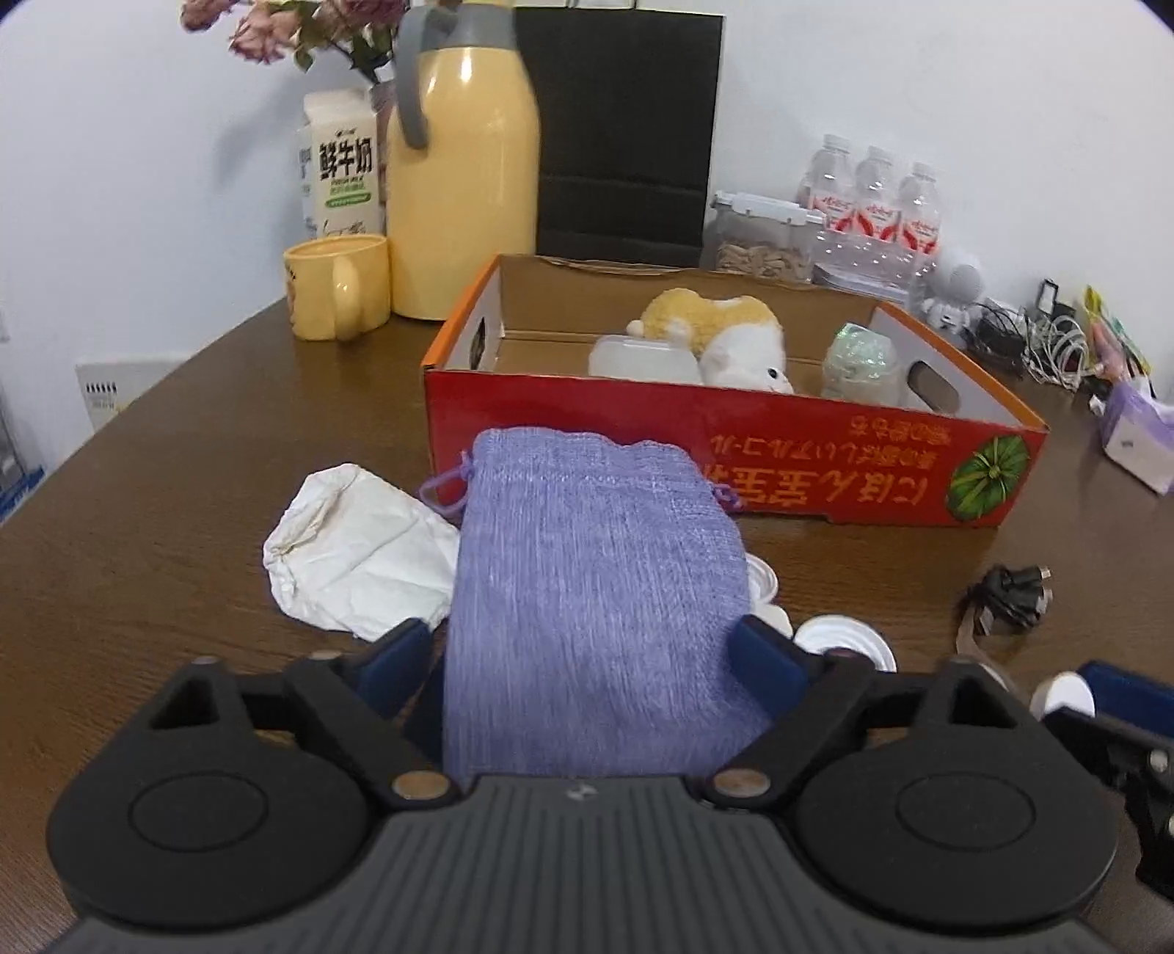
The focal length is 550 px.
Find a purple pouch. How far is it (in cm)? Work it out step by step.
Location: (601, 591)
Opposite edges: (452, 607), (748, 596)
Apparent size = sqrt((748 - 452)^2 + (607 - 596)^2) = 296 px
True size: about 8.5 cm
Distance = focal length * true size / apparent size = 550 * 8.5 / 296 = 15.8 cm
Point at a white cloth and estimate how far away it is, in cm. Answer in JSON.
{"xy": [356, 555], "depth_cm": 20.4}
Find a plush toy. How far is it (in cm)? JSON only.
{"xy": [735, 336], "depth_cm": 33.0}
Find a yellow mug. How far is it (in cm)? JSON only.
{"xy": [340, 276], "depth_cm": 36.4}
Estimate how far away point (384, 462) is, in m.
0.277
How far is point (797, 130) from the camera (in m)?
0.527
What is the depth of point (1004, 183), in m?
0.500
